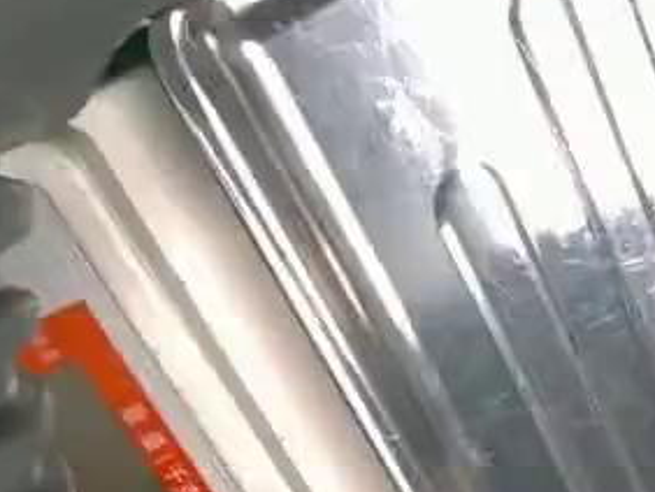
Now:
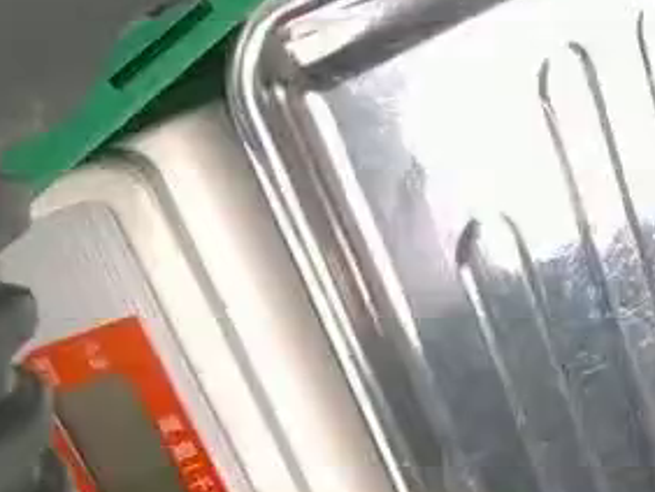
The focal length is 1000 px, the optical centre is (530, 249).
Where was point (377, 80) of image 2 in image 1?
[327, 25]
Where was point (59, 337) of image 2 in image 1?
hidden
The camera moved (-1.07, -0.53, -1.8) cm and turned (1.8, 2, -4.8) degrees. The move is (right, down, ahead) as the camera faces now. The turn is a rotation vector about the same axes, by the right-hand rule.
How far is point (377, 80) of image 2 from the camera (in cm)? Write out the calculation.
Same point in image 1: (327, 25)
Lens distortion: small
Corrected for the turn = (327, 25) rotated by (-1.8, -2, 4.8) degrees = (310, 39)
Parallax in x = 310 - 377 = -67 px
Pixels from centre = 310 - 530 = -220 px
Depth = (focal length * move right - pixels from centre * move ahead) / parallax = (1000 * (-1.07) - (-220) * (-1.8)) / (-67) = (-1070 - 396) / (-67) = -1466 / (-67) = 21.9 cm
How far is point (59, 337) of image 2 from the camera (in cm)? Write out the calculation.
Same point in image 1: hidden, so can't triangulate
Estimated depth: about 19.0 cm
